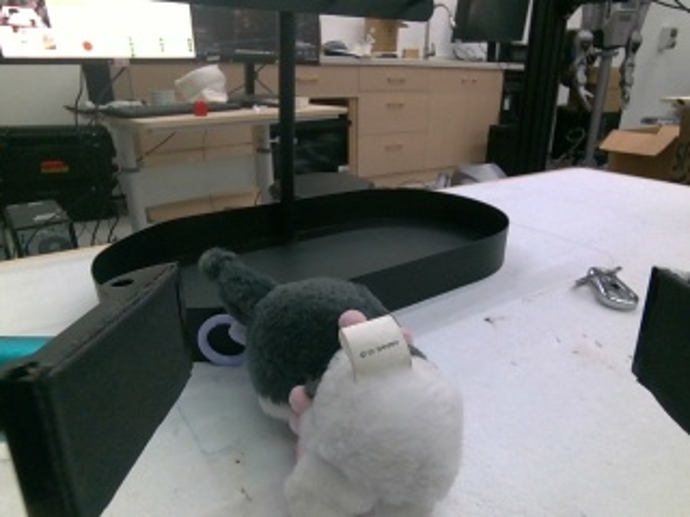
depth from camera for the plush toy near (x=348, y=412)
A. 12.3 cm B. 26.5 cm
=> A
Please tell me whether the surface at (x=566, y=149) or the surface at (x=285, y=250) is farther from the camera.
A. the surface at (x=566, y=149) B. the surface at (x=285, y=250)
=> A
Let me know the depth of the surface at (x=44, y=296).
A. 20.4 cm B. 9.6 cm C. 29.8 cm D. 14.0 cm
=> C
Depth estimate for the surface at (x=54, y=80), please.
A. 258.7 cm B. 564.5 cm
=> A
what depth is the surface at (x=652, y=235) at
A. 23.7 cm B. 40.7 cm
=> B
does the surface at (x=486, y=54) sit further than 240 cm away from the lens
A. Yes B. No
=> A
